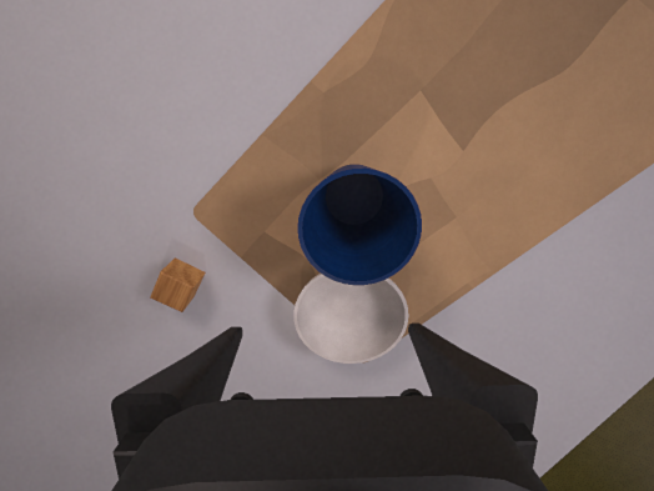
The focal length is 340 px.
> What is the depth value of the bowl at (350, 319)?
About 33.8 cm.
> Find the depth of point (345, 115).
About 26.9 cm.
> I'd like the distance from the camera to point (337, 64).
About 25.6 cm.
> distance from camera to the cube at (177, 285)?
About 30.0 cm.
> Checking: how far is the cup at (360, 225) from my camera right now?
About 29.7 cm.
